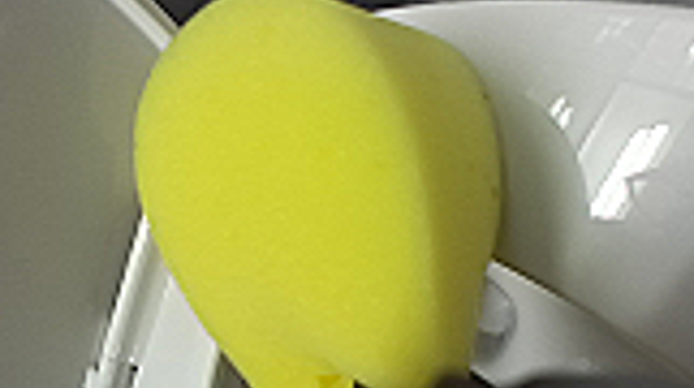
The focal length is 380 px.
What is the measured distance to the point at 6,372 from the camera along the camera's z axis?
0.728ft

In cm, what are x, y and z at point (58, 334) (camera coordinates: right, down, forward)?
(-18.9, 9.2, 23.5)

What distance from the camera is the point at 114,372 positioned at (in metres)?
0.247

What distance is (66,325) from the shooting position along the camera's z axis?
23.7 cm

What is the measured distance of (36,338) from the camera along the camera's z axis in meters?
0.228

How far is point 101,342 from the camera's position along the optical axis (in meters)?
0.252

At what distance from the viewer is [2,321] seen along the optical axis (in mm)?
215

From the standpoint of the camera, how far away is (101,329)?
0.250m

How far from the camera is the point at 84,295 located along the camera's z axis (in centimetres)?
24.0

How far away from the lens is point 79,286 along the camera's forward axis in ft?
0.778
